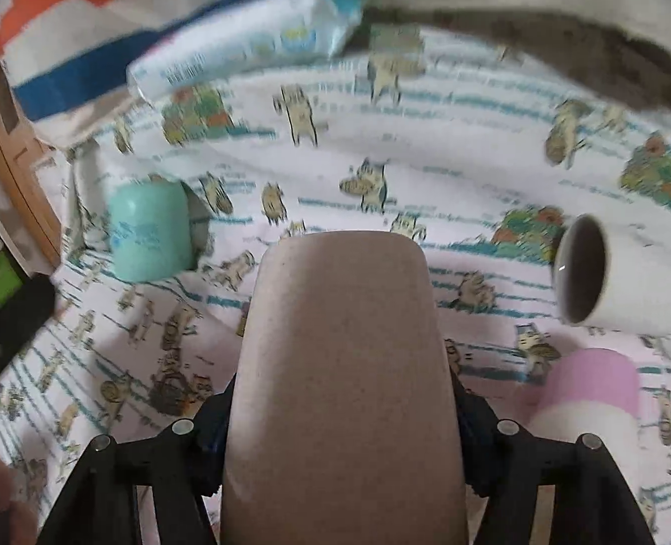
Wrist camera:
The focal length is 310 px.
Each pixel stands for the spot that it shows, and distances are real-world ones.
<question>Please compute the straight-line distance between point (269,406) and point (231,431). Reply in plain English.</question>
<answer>The actual distance between point (269,406) and point (231,431) is close to 1.4 cm.</answer>
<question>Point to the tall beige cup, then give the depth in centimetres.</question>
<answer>(345,399), 7.4 cm</answer>
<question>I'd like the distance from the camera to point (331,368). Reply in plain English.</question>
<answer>From the viewpoint of this photo, point (331,368) is 7.8 cm away.</answer>
